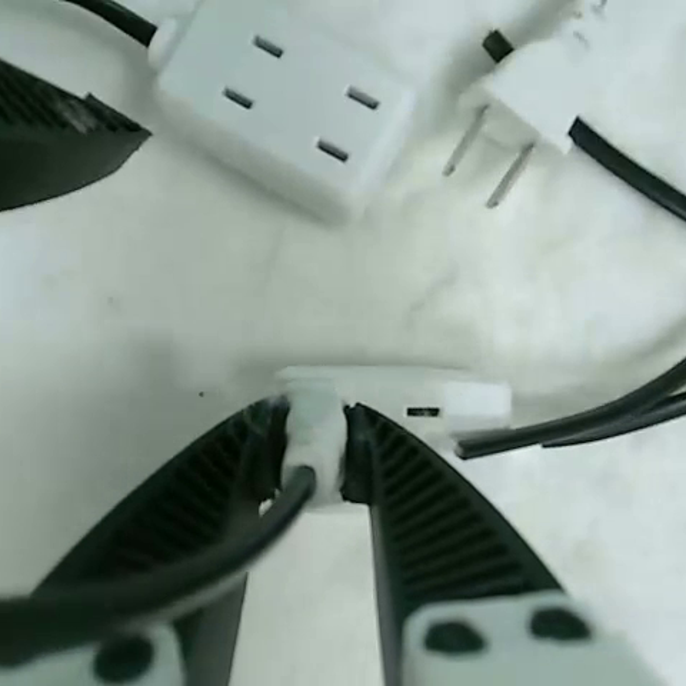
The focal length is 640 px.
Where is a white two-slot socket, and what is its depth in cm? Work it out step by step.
Pixel: (286, 103)
Opposite edges: (167, 38), (393, 162)
Apparent size = √((393 − 167)² + (162 − 38)²) = 258 px
True size ≈ 5.5 cm
Distance = focal length × true size / apparent size = 640 × 5.5 / 258 = 13.6 cm
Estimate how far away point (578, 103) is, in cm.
14.1
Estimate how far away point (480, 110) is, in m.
0.14
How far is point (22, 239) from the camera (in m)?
0.14
